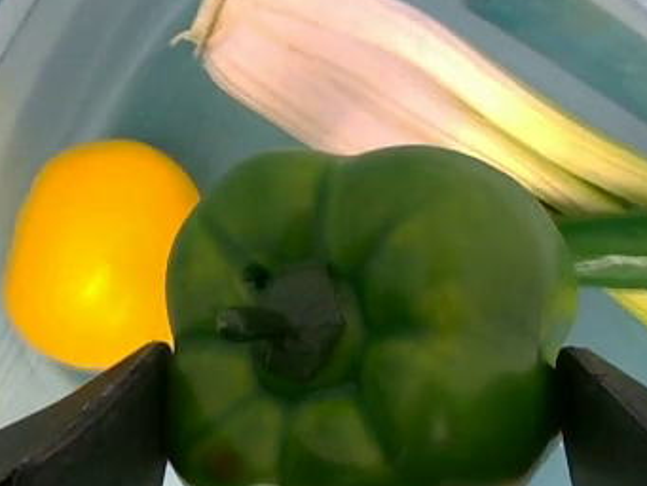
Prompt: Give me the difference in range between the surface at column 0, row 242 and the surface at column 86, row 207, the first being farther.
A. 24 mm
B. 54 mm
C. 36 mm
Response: B

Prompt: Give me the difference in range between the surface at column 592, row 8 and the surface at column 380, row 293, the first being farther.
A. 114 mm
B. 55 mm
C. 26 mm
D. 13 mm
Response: A

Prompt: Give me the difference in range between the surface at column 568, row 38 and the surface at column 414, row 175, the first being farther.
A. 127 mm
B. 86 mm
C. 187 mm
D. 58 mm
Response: A

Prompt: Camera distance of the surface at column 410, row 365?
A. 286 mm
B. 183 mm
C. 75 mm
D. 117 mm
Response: D

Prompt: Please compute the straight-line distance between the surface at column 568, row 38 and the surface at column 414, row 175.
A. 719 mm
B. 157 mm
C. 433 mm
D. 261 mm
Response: B

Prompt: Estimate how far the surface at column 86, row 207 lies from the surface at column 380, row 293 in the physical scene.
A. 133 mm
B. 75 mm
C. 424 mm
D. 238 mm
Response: A

